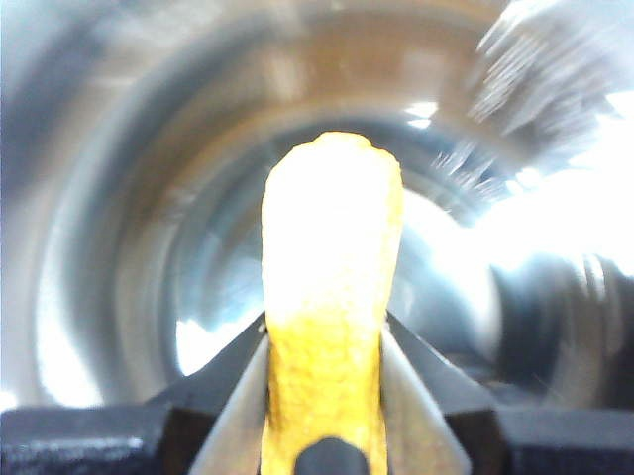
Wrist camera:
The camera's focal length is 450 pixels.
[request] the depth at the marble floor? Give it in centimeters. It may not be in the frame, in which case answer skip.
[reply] skip
[request] Compute the depth of point (519,82) in camera coordinates. Give it in centimeters.
[reply] Roughly 18.0 centimeters
[request] Find the corn and give the pixel. It may not be in the frame, in which case answer skip.
[reply] (333,256)
